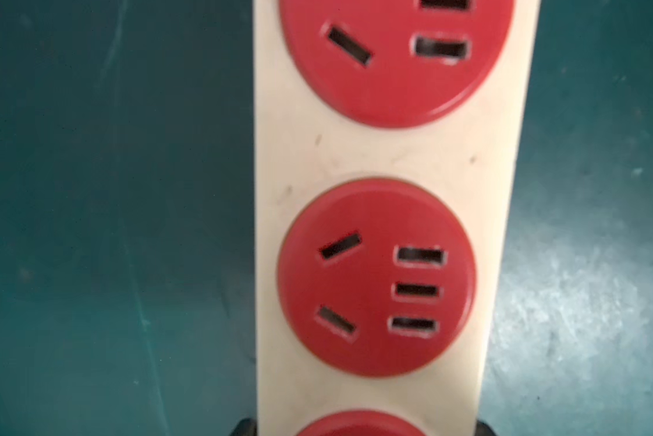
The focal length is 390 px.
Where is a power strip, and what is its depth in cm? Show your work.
Position in the image: (426, 146)
Opposite edges: (256, 231), (504, 231)
Span in pixels = 504 - 256 = 248 px
Real span ≈ 4.5 cm
Depth = focal length * real span / span in pixels = 390 * 4.5 / 248 = 7.1 cm
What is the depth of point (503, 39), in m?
0.062
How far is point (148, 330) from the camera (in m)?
0.120
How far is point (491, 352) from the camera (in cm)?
12.4
